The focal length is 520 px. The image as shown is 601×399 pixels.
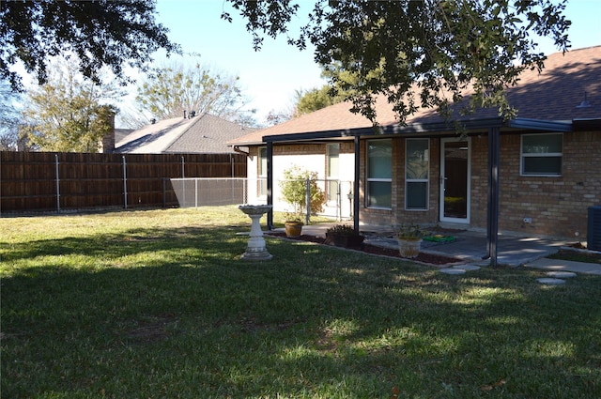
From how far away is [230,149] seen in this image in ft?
91.1

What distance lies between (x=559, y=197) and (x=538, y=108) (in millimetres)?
1924

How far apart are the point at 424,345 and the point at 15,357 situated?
3.48m

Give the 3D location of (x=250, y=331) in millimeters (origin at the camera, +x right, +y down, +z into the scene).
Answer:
(-486, 1281, 5066)

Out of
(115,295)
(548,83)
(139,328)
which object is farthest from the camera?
(548,83)

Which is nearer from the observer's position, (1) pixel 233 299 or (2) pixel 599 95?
(1) pixel 233 299

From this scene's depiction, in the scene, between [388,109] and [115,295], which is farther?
[388,109]

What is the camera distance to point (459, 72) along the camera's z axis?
7508 mm

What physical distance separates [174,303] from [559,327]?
4.06 m

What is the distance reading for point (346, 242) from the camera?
33.6 ft

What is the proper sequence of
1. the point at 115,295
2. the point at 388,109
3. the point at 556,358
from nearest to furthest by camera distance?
the point at 556,358 < the point at 115,295 < the point at 388,109

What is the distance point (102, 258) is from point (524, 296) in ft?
21.3

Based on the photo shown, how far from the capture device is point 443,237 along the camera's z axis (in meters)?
10.7

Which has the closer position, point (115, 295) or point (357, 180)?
point (115, 295)

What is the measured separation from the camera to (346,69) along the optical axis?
885 cm

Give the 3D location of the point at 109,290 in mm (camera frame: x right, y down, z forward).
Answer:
(-2388, 1138, 6543)

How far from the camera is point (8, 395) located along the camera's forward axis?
3.64 meters

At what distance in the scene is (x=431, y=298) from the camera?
6289 millimetres

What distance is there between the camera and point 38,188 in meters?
18.1

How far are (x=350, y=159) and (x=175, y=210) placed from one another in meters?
6.96

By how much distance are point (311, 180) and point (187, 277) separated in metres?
8.33

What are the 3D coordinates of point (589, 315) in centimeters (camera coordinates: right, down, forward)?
(301, 121, 545)

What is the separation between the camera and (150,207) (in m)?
20.2
